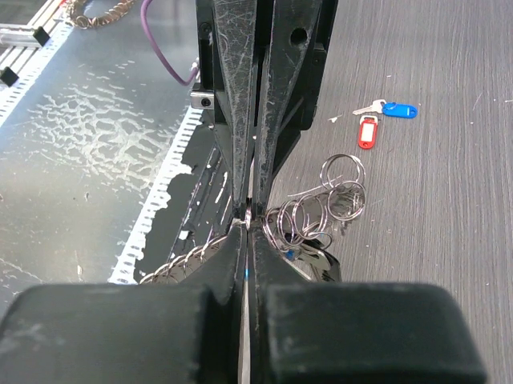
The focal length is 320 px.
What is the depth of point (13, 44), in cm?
65.4
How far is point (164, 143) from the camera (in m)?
0.488
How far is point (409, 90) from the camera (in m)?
0.475
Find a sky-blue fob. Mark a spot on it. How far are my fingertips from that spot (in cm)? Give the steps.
Where the fingertips would meet: at (247, 233), depth ≈ 14.9 cm
Sky-blue fob: at (394, 110), depth ≈ 45.9 cm
Forward = object depth - fingertip depth = 45.9 - 14.9 = 31.0 cm
Right of the fingertips ≈ 21.1 cm
Down from the fingertips ≈ -14.4 cm
Straight-line distance = √(forward² + right² + down²) = √(31.0² + 21.1² + (-14.4)²) = 40.2 cm
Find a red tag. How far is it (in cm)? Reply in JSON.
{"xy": [367, 122], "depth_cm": 45.4}
